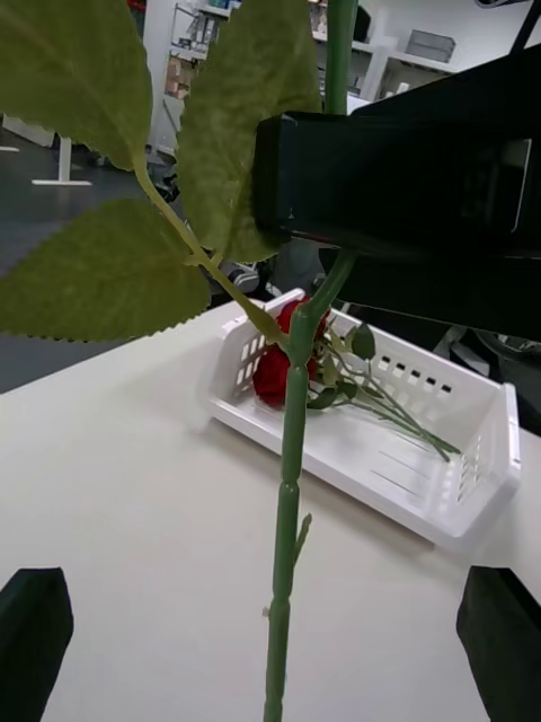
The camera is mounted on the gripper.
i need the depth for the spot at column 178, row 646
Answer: Estimated at 333 millimetres.
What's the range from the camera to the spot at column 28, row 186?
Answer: Estimated at 3745 millimetres.
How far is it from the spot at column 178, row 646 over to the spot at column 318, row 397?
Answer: Roughly 371 millimetres in a straight line.
